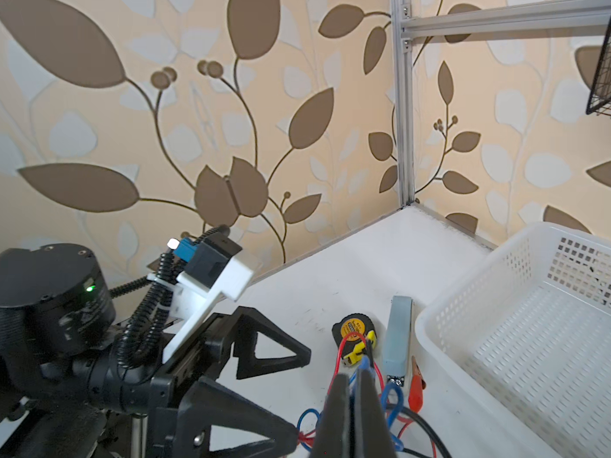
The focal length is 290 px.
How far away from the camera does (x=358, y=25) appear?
2.032 ft

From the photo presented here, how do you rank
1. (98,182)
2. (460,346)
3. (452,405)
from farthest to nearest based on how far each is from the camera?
(98,182)
(460,346)
(452,405)

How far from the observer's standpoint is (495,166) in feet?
1.815

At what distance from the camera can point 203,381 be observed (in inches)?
8.22

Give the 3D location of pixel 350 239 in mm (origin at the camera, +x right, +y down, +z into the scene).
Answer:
(123, 25, 740)

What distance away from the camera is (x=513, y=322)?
0.442 metres

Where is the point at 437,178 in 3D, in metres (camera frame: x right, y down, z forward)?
(0.352, -0.126, 0.723)

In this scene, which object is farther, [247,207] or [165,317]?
[247,207]

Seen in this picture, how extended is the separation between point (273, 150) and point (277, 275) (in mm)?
268

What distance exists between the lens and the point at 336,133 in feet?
2.315

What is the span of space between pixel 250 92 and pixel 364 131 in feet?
0.961

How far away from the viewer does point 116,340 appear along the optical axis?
0.238 meters

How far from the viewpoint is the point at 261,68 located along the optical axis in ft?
1.924

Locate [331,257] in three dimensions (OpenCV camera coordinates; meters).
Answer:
(0.070, 0.064, 0.703)

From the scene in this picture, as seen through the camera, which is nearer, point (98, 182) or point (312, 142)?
point (98, 182)

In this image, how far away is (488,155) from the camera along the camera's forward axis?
0.558 m

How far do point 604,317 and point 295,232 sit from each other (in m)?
0.635

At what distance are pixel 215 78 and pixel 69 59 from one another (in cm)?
20.0

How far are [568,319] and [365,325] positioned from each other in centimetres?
33.3

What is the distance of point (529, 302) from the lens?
1.513 ft

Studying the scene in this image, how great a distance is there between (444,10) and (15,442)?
0.849 metres

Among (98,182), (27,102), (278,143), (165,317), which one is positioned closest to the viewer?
(165,317)

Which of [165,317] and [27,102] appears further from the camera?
[27,102]
